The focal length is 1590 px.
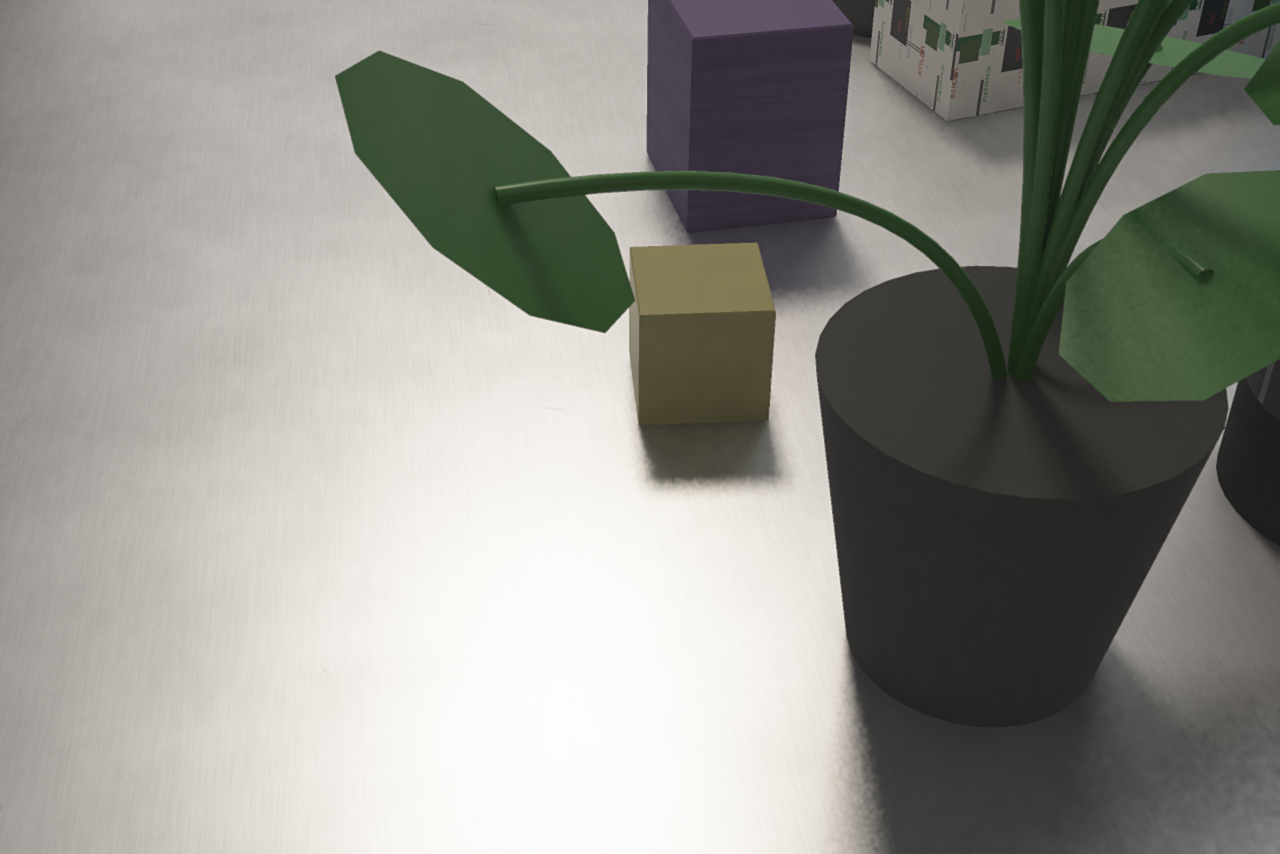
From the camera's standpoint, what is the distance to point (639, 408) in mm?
534

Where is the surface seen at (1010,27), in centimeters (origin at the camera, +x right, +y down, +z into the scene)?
(16.5, -17.8, 70.9)

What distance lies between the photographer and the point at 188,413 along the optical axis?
544 millimetres

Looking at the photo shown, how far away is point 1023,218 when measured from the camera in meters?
0.38

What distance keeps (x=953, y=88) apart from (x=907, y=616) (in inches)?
14.64

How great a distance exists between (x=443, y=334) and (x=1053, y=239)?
269 millimetres

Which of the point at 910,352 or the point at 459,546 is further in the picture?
the point at 459,546

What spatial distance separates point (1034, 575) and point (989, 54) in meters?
0.39

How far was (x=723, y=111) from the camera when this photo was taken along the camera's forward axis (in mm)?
614

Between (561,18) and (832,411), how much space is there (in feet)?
1.58

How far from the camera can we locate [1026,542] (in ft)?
1.23

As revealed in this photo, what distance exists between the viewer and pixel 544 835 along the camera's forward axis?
15.81 inches

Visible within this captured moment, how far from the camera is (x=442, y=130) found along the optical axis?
1.053 ft

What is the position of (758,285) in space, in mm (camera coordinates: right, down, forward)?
(39, -47, 528)

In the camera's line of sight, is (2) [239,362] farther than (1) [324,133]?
No

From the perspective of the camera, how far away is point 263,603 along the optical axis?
0.47m

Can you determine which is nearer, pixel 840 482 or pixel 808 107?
pixel 840 482
